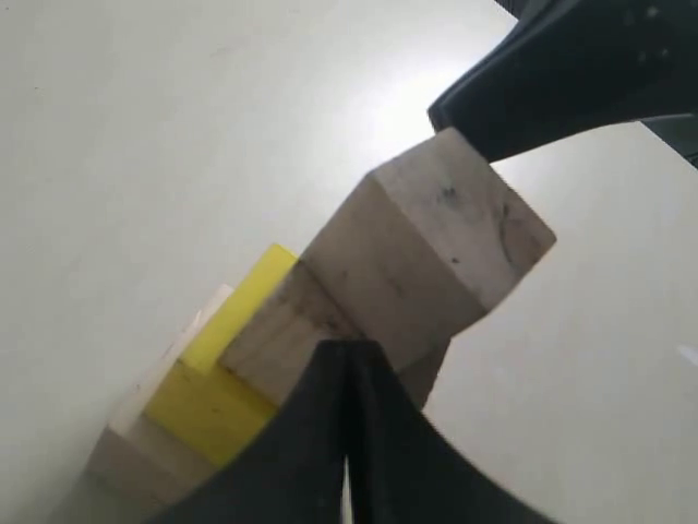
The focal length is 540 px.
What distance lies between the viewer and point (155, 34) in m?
0.420

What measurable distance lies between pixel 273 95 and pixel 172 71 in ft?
0.264

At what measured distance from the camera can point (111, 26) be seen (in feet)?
1.321

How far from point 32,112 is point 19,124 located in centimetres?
1.2

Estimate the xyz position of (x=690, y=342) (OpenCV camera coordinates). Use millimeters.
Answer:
(346, 105, 547)

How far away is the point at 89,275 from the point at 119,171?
0.248 feet

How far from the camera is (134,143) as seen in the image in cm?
36.1

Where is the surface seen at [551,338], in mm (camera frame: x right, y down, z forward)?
(171, 85, 454)

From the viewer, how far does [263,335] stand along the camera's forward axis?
0.148 metres

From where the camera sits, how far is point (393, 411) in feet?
0.283

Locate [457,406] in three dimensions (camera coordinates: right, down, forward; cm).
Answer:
(7.7, 11.7, 37.5)

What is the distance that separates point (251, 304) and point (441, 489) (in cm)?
12.9

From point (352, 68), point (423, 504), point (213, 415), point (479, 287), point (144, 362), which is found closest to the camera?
point (423, 504)

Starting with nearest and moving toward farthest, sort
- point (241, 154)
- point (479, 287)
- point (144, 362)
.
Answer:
point (479, 287) < point (144, 362) < point (241, 154)

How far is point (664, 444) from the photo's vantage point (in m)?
0.453

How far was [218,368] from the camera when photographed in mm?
168

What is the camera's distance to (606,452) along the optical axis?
41.9cm

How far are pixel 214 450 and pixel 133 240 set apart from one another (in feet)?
0.552

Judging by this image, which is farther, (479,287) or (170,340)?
(170,340)

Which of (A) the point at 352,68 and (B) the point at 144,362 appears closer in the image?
(B) the point at 144,362

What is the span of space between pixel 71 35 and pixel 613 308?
0.512 meters

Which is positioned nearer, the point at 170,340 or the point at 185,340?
the point at 185,340

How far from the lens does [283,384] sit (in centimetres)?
15.8
